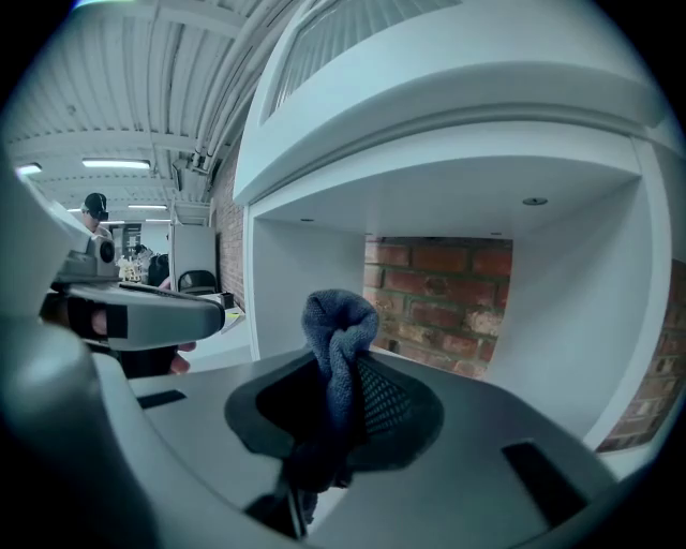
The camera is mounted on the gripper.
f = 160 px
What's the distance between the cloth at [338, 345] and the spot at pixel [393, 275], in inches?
12.3 inches

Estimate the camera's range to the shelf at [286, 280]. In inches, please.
7.6 inches

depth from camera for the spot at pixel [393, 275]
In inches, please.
14.7 inches

